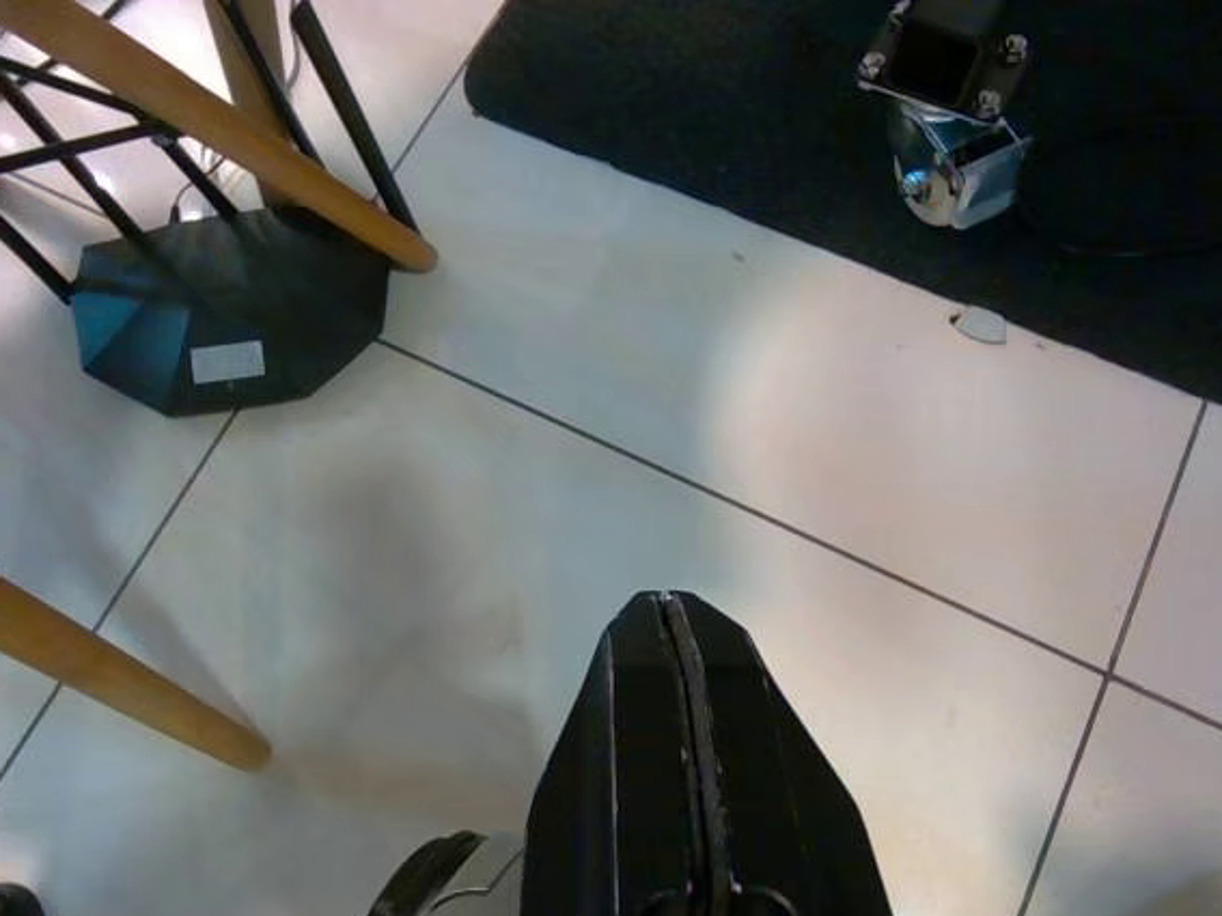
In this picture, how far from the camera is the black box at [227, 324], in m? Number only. 0.652
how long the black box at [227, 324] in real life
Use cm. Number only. 24.7
